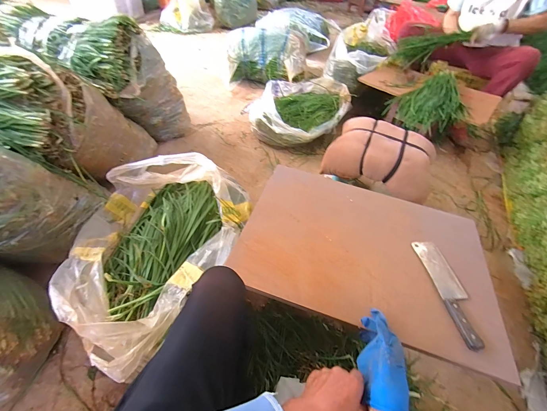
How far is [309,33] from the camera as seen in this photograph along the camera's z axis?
7.287 ft

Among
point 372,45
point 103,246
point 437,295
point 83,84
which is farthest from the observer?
point 372,45

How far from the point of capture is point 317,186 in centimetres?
78.6

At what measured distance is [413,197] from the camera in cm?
90.3

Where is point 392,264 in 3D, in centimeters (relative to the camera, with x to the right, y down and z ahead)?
(28.9, 14.4, 63.5)

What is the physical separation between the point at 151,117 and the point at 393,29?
1.732 m

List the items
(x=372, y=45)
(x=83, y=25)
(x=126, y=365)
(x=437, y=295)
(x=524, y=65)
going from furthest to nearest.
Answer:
(x=372, y=45)
(x=524, y=65)
(x=83, y=25)
(x=437, y=295)
(x=126, y=365)

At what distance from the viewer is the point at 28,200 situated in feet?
2.028

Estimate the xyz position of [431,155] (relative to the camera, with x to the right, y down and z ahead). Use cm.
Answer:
(59.3, -18.7, 98.3)

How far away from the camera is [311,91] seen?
1.596 metres

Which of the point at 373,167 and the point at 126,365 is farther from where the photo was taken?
the point at 373,167

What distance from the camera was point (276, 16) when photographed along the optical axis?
2.332 metres

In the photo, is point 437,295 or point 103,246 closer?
point 437,295

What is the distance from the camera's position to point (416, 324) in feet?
1.779

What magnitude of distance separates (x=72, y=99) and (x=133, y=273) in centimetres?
54.4

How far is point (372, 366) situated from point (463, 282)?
369mm

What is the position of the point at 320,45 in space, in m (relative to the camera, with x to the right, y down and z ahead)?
(0.435, -1.465, 2.405)

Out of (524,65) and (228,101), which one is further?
(228,101)

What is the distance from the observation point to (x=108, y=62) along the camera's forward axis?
900 millimetres

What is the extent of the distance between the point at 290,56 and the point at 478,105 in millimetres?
1136

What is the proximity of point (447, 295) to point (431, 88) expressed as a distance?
1.109 meters

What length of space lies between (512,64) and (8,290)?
221.9 cm

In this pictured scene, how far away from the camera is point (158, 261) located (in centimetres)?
63.3
